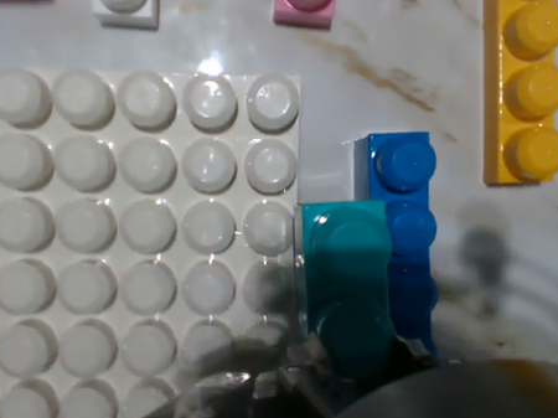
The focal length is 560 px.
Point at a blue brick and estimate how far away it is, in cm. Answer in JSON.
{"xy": [401, 154], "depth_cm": 26.8}
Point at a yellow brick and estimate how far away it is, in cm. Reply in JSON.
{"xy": [525, 22], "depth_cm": 28.5}
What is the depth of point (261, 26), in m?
0.314
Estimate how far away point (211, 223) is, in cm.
28.7
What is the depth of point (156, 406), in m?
0.296
